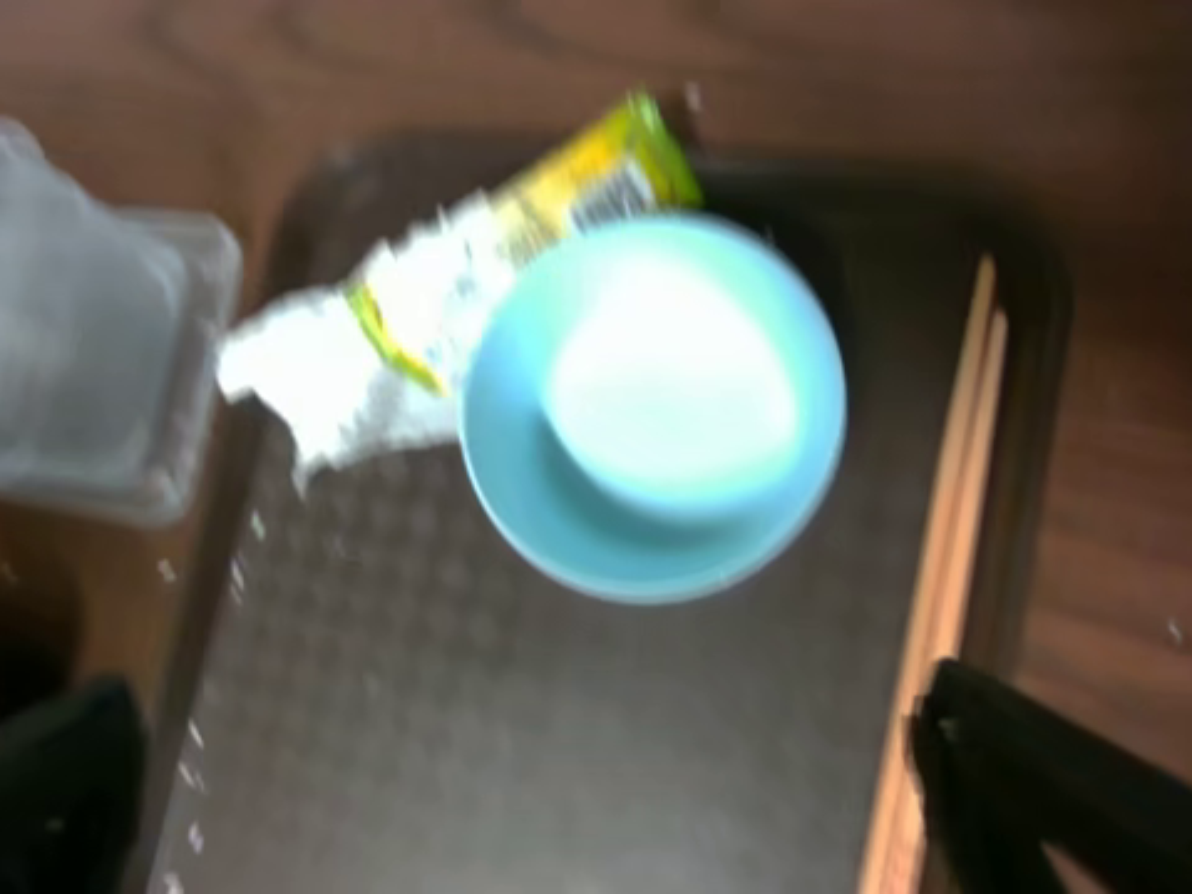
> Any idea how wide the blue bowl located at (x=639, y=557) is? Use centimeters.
11.9 centimeters
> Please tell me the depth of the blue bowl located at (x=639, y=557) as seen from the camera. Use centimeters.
27.4 centimeters
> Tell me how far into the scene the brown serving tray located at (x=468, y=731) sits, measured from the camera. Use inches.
11.8 inches
